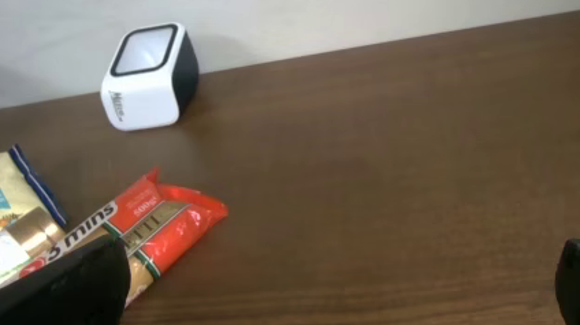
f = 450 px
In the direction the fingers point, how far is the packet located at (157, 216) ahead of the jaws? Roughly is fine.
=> 19 cm
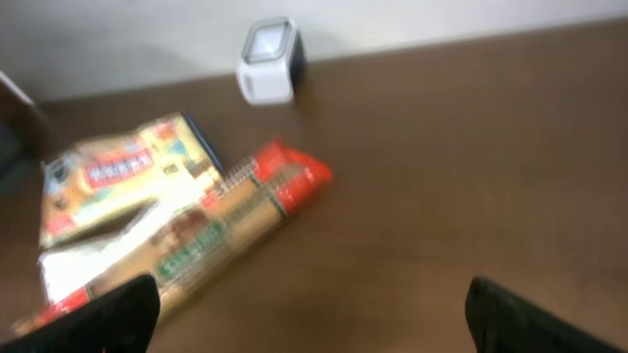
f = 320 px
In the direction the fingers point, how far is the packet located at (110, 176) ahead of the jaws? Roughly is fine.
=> 30 cm
